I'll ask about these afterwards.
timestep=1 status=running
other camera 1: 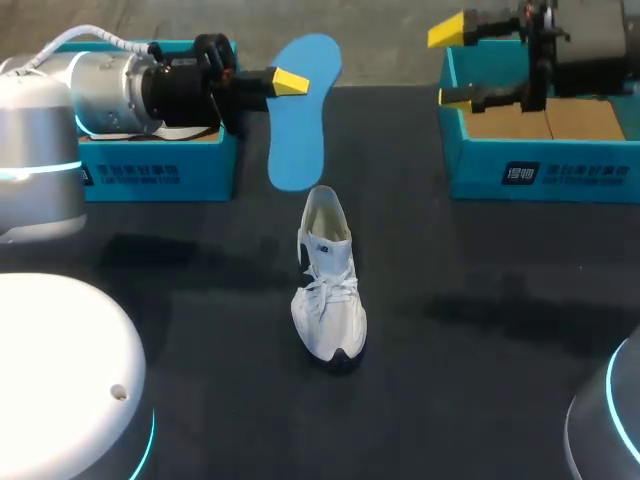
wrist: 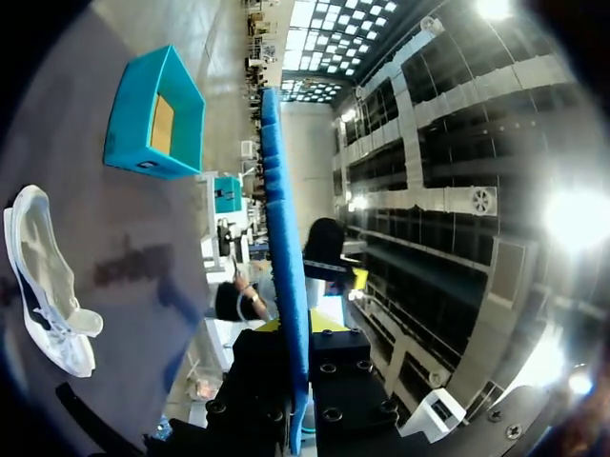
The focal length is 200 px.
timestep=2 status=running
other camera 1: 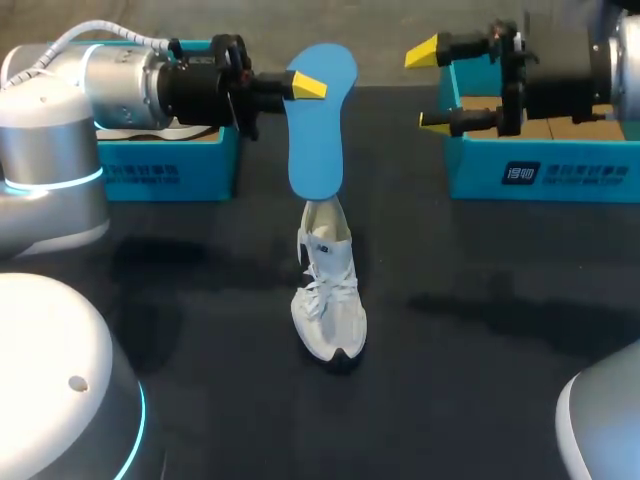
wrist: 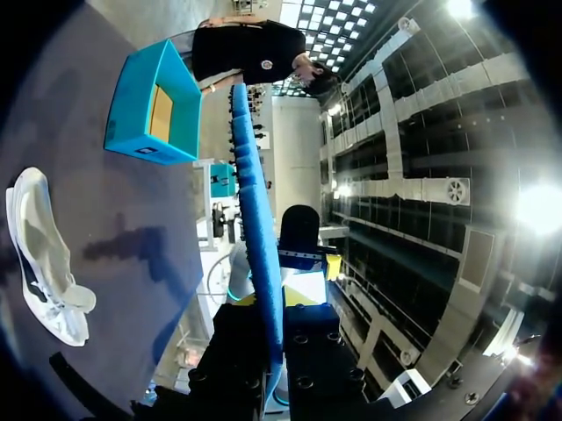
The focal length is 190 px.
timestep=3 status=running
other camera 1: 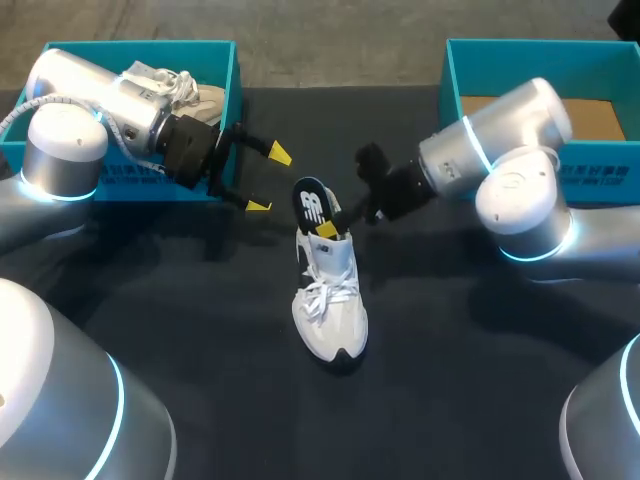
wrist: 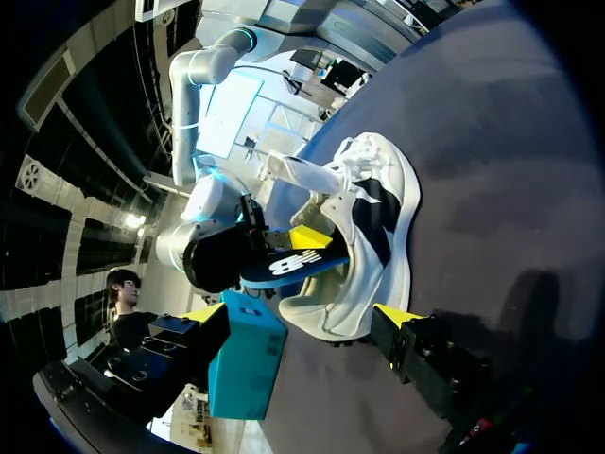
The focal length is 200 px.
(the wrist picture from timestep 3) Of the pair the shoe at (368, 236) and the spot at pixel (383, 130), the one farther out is the spot at pixel (383, 130).
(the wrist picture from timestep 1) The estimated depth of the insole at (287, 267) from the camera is 0.06 meters.
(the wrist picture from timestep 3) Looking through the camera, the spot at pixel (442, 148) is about 0.18 meters away.
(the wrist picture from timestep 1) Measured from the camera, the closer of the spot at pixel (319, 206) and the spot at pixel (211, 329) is the spot at pixel (211, 329).
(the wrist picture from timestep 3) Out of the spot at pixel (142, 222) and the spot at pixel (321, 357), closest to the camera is the spot at pixel (321, 357).
